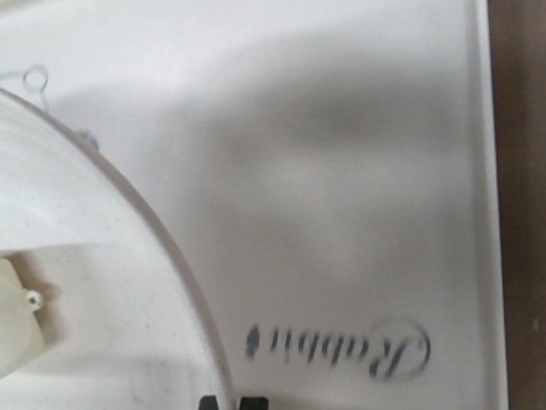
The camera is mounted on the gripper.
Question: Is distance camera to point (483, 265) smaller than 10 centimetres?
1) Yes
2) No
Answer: 2) No

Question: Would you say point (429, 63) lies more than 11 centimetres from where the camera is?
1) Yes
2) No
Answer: 1) Yes

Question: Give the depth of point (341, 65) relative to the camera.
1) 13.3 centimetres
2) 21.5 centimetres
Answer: 2) 21.5 centimetres

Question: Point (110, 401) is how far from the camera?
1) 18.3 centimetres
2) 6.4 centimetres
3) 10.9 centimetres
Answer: 1) 18.3 centimetres

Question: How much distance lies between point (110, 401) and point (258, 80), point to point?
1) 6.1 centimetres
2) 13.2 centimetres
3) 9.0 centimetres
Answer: 2) 13.2 centimetres

